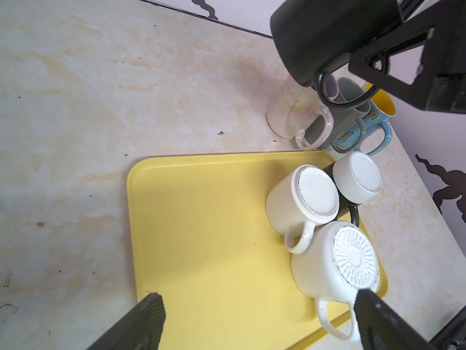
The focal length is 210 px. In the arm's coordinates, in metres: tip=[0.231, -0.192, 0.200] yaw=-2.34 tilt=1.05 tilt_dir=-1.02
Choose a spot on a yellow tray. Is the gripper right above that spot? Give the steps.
Yellow tray: at (211, 255)
Going straight down, the gripper lands at: (189, 315)
Error right in the picture ≈ 0.017 m
Error up in the picture ≈ 0.063 m
Picture right, in the arm's axes = (cos(yaw), sin(yaw)) = (cos(-2.34), sin(-2.34)) = (-0.696, -0.718)
Picture up, in the arm's axes = (-sin(yaw), cos(yaw)) = (0.718, -0.696)
Move = error right × picture right + error up × picture up = 0.017 × (-0.696, -0.718) + 0.063 × (0.718, -0.696) = (0.033, -0.056) m
Target = tip + move = (0.231, -0.192) + (0.033, -0.056) = (0.264, -0.248) m
Length of the move = √(0.033² + (-0.056)²) = 0.065 m
Lined up (within 0.02 m)? 0.065 ≥ 0.02, so no
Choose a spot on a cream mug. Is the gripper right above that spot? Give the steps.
Cream mug: at (335, 269)
Going straight down, the gripper lands at: (189, 315)
Error right in the picture ≈ 0.143 m
Error up in the picture ≈ 0.042 m
Picture right, in the arm's axes = (cos(yaw), sin(yaw)) = (cos(-2.34), sin(-2.34)) = (-0.696, -0.718)
Picture up, in the arm's axes = (-sin(yaw), cos(yaw)) = (0.718, -0.696)
Move = error right × picture right + error up × picture up = 0.143 × (-0.696, -0.718) + 0.042 × (0.718, -0.696) = (-0.069, -0.132) m
Target = tip + move = (0.231, -0.192) + (-0.069, -0.132) = (0.162, -0.324) m
Length of the move = √((-0.069)² + (-0.132)²) = 0.149 m
Lined up (within 0.02 m)? 0.149 ≥ 0.02, so no
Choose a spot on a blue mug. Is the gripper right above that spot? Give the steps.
Blue mug: at (381, 113)
Going straight down, the gripper lands at: (189, 315)
Error right in the picture ≈ 0.292 m
Error up in the picture ≈ 0.314 m
Picture right, in the arm's axes = (cos(yaw), sin(yaw)) = (cos(-2.34), sin(-2.34)) = (-0.696, -0.718)
Picture up, in the arm's axes = (-sin(yaw), cos(yaw)) = (0.718, -0.696)
Move = error right × picture right + error up × picture up = 0.292 × (-0.696, -0.718) + 0.314 × (0.718, -0.696) = (0.022, -0.428) m
Target = tip + move = (0.231, -0.192) + (0.022, -0.428) = (0.253, -0.620) m
Length of the move = √(0.022² + (-0.428)²) = 0.429 m
Lined up (within 0.02 m)? 0.429 ≥ 0.02, so no
